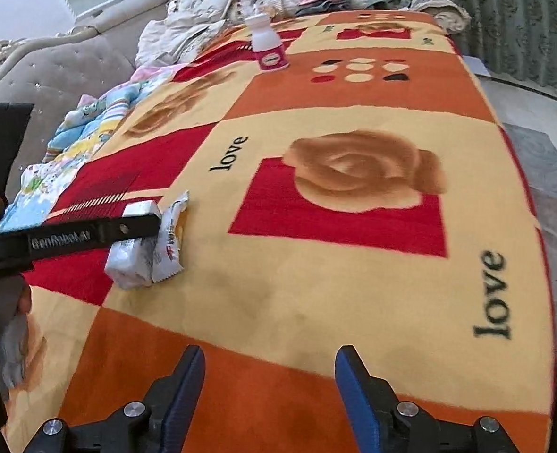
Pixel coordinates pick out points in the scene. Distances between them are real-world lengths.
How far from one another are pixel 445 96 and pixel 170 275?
344mm

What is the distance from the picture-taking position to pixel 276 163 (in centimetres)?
26.0

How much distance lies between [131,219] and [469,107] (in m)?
0.347

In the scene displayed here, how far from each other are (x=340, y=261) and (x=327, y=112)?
0.627 feet

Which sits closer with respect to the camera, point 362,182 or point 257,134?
point 362,182

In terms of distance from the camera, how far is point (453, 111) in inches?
10.01

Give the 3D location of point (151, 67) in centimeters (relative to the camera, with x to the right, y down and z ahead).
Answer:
(-56.4, -76.8, 112.3)

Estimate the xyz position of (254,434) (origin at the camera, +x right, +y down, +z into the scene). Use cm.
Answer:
(-1.2, 10.5, 12.1)

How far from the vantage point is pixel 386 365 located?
0.128 metres

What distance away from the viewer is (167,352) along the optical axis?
0.166 m

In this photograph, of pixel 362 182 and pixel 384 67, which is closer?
pixel 362 182

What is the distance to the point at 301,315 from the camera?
0.160 m

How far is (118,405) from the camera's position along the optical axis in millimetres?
147

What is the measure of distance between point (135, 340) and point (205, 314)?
0.060 meters

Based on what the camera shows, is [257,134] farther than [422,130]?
Yes

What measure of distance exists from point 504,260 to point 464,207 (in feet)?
0.159

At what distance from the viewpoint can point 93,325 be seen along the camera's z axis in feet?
0.657

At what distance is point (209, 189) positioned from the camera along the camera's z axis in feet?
0.868

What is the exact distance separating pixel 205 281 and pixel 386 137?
19.9 centimetres

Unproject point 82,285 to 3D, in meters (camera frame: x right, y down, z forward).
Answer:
(-0.194, 0.050, 0.237)

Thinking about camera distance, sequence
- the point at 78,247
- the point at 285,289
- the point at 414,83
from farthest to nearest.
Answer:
1. the point at 414,83
2. the point at 285,289
3. the point at 78,247

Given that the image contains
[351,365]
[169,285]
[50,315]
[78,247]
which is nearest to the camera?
[351,365]

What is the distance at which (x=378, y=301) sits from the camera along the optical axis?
0.152 m
